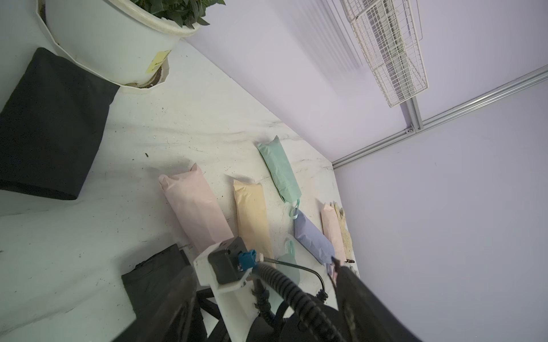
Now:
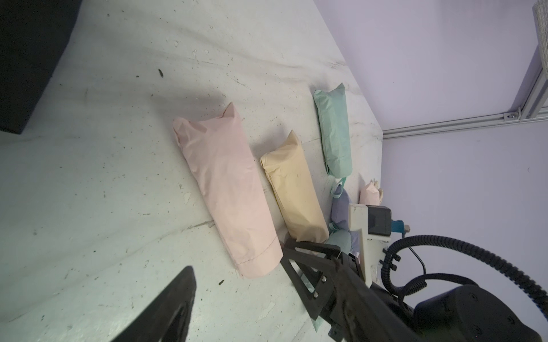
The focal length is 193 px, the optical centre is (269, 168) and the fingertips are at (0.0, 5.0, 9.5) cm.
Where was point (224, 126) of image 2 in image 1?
[191, 175]
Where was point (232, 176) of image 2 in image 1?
[198, 205]
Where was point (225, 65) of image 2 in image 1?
[187, 142]
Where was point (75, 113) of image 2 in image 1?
[100, 185]
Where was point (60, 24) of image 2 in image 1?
[95, 142]
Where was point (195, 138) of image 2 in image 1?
[172, 184]
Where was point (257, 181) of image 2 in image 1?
[217, 208]
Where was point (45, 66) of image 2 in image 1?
[88, 163]
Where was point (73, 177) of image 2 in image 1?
[100, 221]
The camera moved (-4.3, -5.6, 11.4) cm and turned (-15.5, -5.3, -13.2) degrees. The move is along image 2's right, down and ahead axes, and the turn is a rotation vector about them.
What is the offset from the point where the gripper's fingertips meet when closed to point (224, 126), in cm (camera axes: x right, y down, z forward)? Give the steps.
Match in image 1: (191, 175)
Lens distortion: small, but non-square pixels can throw off triangulation
Estimated depth ≈ 18.1 cm
Right of the camera ≈ -4.2 cm
Down from the camera ≈ -3.7 cm
Offset = (right, down, depth) − fingertips = (-4.2, -3.7, 18.1) − (0.0, 5.0, 9.5) = (-4.2, -8.7, 8.6) cm
Between the fingers? no
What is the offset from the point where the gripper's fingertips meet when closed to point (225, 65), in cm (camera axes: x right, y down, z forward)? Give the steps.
Match in image 1: (187, 142)
Lens distortion: small
With the camera's turn undone = (187, 142) rotated by (15.5, 5.3, 13.2) degrees = (216, 70)
Disparity in x = 216 − 225 = -9 px, too small to triangulate
Estimated depth ≈ 23.2 cm
Right of the camera ≈ -5.3 cm
Down from the camera ≈ -11.6 cm
Offset = (right, down, depth) − fingertips = (-5.3, -11.6, 23.2) − (0.0, 5.0, 9.5) = (-5.3, -16.6, 13.7) cm
Between the fingers? no
